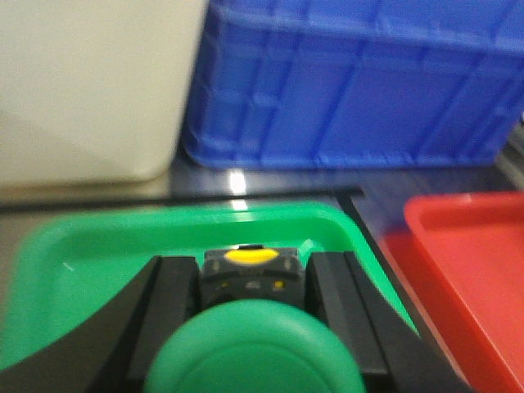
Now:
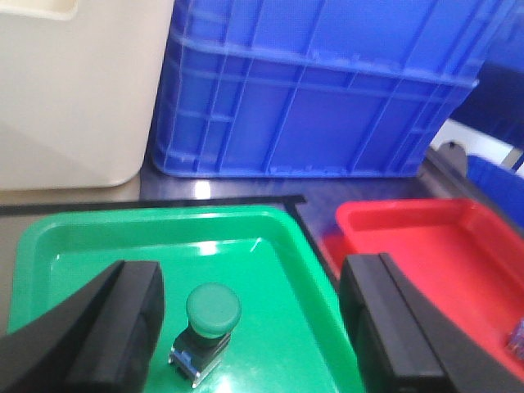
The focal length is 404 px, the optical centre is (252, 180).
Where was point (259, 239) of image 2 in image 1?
[309, 240]
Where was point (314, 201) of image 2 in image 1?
[374, 194]
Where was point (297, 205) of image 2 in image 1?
[353, 200]
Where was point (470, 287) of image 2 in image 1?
out of view
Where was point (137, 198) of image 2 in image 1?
[167, 193]
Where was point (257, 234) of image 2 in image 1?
[306, 235]
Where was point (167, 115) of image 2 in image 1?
[201, 95]
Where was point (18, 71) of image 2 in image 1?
[17, 45]
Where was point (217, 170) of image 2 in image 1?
[259, 159]
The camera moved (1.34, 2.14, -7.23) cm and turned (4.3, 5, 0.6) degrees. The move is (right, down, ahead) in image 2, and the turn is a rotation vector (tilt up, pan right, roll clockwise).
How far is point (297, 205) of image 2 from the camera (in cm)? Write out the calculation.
In image 1: (353, 200)
Lens distortion: small
Corrected for the turn = (353, 200) rotated by (-4.3, -5, -0.6) degrees = (317, 229)
Parallax in y = 229 − 205 = 24 px
Pixels from centre = 229 − 180 = 49 px
Depth = (focal length × move down − pixels from centre × move ahead) ÷ parallax = (404 × 2.14 − 49 × (-7.23)) ÷ 24 = (864.56 − (-354.27)) ÷ 24 = 1218.83 ÷ 24 = 50.8 cm
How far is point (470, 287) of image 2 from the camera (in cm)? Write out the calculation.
In image 1: out of view, so can't triangulate
Depth by eye ≈ 47.4 cm
